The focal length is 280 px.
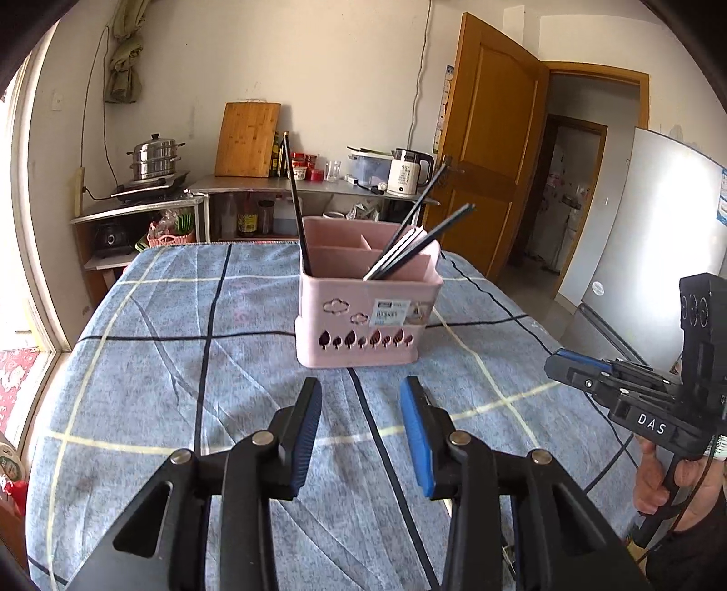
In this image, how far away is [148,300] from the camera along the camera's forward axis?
33.4 centimetres

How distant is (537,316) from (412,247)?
2344 millimetres

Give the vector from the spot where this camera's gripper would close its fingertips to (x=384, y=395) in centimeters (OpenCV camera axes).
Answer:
(2.6, 5.0, 14.8)

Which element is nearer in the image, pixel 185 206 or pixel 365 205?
pixel 185 206

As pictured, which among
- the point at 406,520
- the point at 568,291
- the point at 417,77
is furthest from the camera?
the point at 568,291

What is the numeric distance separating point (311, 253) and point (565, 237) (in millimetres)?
4219

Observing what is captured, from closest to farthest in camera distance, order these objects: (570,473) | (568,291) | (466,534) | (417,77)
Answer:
(466,534) < (570,473) < (417,77) < (568,291)

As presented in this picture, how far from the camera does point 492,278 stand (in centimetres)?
190.6

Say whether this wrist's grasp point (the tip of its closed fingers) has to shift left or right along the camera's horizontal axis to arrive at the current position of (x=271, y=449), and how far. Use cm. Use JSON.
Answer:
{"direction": "left", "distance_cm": 2.6}

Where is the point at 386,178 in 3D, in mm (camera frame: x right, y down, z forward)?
(145, -715, 1366)

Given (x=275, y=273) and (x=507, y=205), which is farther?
(x=507, y=205)

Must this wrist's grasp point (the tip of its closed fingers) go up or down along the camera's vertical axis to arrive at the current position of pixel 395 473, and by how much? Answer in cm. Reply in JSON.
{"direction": "down", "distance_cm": 10.1}

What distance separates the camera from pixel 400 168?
3.856ft

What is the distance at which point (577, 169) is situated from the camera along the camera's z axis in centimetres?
237.6

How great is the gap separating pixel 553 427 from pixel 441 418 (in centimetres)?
28.8

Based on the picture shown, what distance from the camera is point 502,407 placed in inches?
11.03

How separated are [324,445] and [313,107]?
1618mm

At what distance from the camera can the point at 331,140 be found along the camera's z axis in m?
1.367

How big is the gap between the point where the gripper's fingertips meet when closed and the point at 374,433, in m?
0.134

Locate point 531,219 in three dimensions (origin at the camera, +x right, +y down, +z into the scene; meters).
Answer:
(2.071, -1.119, 2.772)

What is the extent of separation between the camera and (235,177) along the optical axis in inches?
49.06

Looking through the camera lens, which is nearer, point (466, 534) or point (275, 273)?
point (466, 534)

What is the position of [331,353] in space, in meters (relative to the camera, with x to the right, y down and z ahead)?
(-0.030, 0.044, 0.300)

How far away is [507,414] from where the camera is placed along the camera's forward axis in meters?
0.272

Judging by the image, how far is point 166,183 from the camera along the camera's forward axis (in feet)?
2.883

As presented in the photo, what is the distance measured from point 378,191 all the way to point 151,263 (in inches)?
39.30

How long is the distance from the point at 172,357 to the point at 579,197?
4378mm
